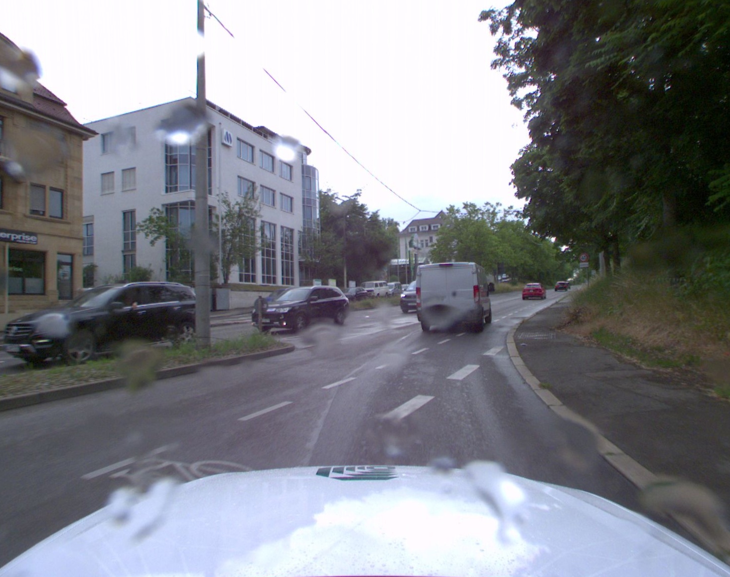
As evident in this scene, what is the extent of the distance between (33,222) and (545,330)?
86.4ft

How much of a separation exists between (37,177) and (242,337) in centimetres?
2246

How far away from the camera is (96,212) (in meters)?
39.9

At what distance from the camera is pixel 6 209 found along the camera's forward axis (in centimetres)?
2427

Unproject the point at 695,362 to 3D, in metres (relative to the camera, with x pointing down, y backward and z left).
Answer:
(1.13, -7.68, -5.10)

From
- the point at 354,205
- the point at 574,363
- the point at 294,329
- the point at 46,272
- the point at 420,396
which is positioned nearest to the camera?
the point at 420,396

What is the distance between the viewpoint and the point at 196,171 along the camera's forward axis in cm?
1075

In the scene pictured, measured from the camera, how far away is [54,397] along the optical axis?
265 inches

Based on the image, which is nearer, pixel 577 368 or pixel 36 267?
pixel 577 368

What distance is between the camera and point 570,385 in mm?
7108

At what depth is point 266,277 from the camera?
4596 cm

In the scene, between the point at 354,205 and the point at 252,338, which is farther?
the point at 354,205

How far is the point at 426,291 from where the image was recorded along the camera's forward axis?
49.8 feet

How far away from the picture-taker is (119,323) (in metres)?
10.9

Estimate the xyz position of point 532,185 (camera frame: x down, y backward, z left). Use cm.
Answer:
(-504, -2409, -818)

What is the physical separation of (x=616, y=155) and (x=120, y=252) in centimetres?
3778

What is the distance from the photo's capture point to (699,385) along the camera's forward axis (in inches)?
257

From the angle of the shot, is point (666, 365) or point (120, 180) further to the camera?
point (120, 180)

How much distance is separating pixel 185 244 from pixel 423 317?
2523cm

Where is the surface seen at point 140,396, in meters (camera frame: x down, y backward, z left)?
(1.56, -7.00, 3.32)

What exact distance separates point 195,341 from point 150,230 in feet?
89.0

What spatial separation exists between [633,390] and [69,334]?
10243mm

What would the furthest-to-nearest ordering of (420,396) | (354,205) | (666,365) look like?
(354,205) → (666,365) → (420,396)
